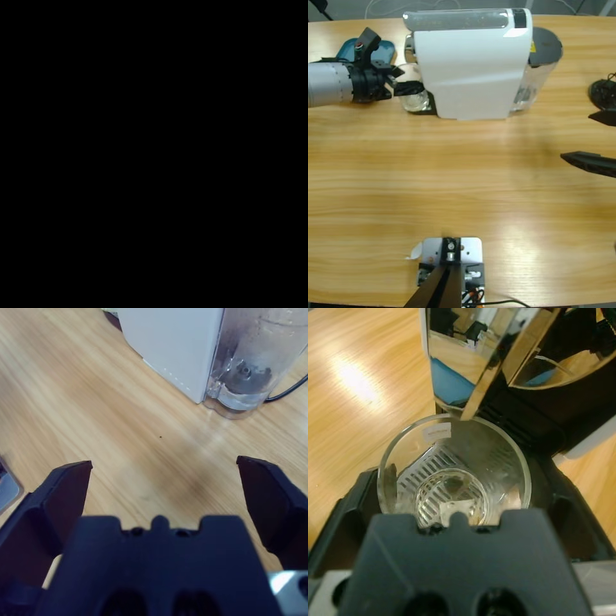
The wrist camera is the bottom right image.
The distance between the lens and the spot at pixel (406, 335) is 291 millimetres.
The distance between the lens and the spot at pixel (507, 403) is 90 millimetres.
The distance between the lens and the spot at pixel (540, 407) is 82 millimetres.
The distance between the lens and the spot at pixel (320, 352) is 260 millimetres.
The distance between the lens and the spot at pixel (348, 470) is 194 millimetres.
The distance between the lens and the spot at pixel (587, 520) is 71 millimetres.
